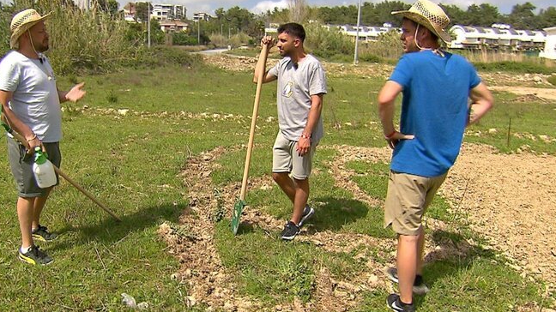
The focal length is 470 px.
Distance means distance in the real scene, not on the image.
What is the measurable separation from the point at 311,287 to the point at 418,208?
1.02 metres

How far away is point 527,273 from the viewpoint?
3995 millimetres

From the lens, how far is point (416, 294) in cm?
358

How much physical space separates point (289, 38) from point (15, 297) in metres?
2.92

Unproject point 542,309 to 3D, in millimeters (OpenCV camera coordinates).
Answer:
(1885, 1097, 3463)

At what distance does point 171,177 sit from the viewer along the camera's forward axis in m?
6.15

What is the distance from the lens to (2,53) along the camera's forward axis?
18.6 m

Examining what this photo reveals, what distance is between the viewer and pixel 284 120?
4292 millimetres

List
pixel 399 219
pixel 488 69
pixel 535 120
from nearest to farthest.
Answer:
pixel 399 219
pixel 535 120
pixel 488 69

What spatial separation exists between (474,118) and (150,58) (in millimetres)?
23341

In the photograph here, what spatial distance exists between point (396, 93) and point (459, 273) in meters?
1.85

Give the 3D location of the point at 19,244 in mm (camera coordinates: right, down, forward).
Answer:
(-2261, 776, 4073)

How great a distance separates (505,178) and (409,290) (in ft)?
13.6

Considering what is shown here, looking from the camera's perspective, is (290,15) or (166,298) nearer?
(166,298)

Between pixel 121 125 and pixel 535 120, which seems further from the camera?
pixel 535 120

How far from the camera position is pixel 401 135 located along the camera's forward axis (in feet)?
10.1

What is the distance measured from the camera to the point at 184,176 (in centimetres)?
634

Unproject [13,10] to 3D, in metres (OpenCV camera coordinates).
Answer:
(-11.23, -6.17, 19.56)

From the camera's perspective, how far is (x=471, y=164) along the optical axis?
749cm

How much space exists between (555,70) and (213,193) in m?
35.3

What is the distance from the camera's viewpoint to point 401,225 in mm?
3128

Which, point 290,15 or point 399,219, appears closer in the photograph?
point 399,219

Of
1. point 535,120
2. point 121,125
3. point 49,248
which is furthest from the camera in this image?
point 535,120
